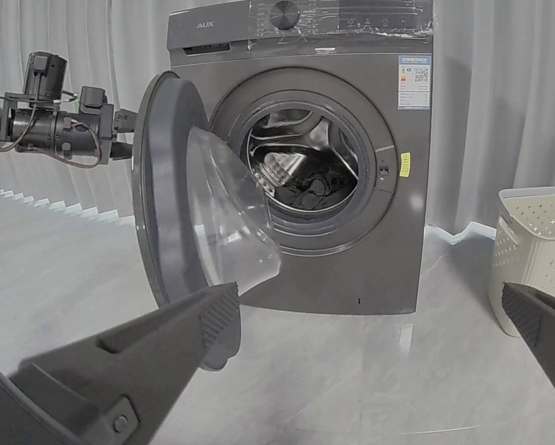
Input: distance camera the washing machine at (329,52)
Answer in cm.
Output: about 47 centimeters
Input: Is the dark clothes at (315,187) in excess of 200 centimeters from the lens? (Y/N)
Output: N
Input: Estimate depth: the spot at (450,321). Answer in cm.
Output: about 72 centimeters
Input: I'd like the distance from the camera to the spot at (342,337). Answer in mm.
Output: about 778 millimeters
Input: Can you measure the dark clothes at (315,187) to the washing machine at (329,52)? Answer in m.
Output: about 0.40 meters
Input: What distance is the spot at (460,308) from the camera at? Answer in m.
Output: about 0.74 meters
